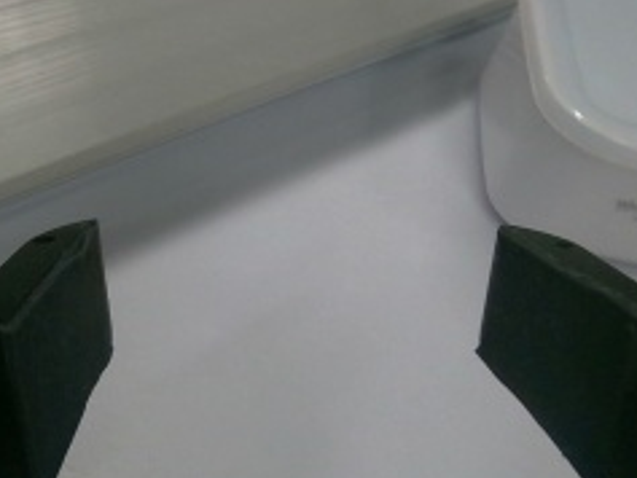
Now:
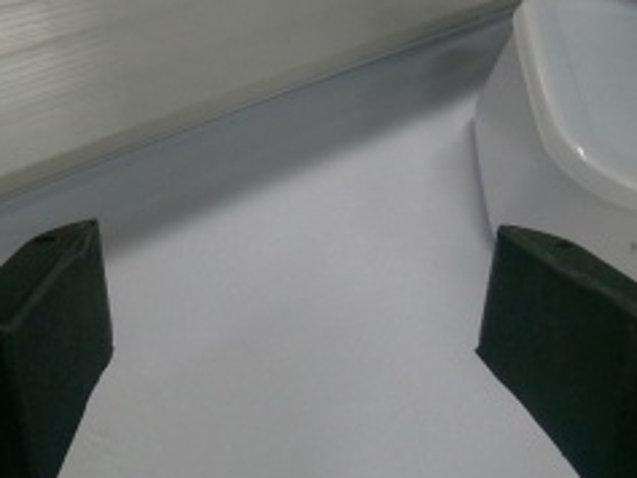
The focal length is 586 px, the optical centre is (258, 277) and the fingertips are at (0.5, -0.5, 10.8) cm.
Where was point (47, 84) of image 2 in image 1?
[27, 93]
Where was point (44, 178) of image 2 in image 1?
[21, 192]
